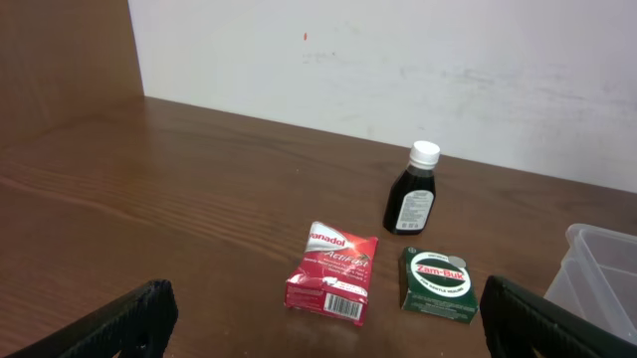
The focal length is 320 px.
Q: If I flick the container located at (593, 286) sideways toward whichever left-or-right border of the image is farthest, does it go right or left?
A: left
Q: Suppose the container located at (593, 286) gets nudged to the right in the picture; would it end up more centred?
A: no
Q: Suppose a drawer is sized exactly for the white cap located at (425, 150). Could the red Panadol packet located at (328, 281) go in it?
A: no
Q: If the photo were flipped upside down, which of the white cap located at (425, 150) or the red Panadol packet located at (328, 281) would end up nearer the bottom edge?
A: the white cap
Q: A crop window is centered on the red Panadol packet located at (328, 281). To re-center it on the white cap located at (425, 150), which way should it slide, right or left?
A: right
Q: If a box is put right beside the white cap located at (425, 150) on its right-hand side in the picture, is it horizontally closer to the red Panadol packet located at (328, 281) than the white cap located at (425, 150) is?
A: no
